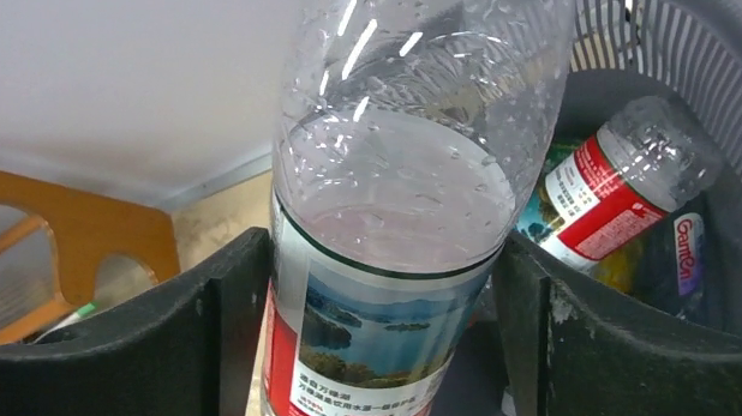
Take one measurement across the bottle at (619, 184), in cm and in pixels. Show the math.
Physical span ≈ 6.0 cm
Endpoints: (586, 142), (652, 225)
Span in pixels = √((652 - 586)² + (225 - 142)²) = 106 px
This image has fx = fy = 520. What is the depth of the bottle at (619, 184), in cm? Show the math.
Depth = focal length × physical span / span in pixels = 520 × 6.0 / 106 = 29.4 cm
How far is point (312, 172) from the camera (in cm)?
11.7
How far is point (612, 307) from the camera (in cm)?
8.7
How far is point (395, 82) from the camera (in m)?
0.12
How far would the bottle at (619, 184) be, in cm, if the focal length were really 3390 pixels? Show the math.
Depth = focal length × physical span / span in pixels = 3390 × 6.0 / 106 = 191.9 cm
